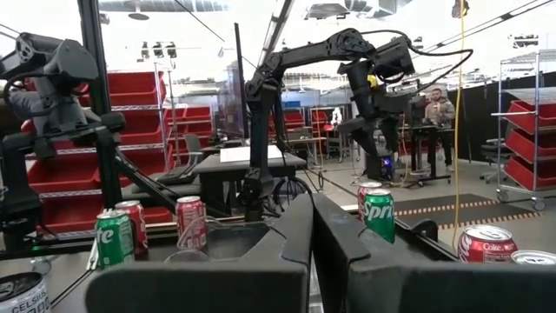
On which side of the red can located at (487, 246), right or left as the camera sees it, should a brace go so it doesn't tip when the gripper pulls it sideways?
Left
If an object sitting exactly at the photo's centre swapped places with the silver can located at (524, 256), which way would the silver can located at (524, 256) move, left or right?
Left
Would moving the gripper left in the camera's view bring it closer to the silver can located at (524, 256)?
No
